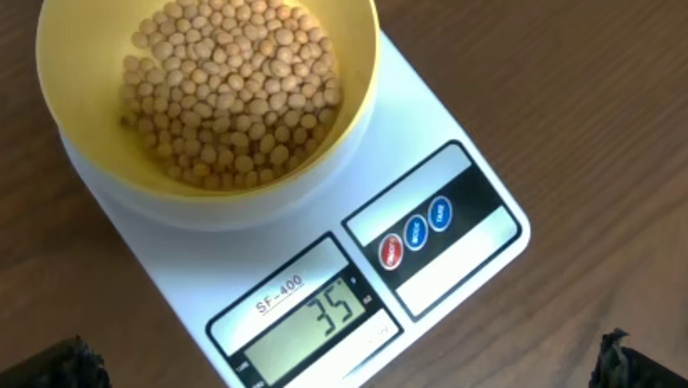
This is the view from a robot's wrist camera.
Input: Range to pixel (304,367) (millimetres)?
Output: 234 mm.
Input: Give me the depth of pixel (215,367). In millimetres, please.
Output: 229 mm.
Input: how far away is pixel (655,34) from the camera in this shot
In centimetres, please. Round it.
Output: 30 cm.
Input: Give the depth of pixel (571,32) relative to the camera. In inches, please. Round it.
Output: 12 in.
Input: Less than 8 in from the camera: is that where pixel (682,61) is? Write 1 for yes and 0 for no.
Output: 0
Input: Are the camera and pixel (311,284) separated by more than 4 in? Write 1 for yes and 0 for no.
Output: 1
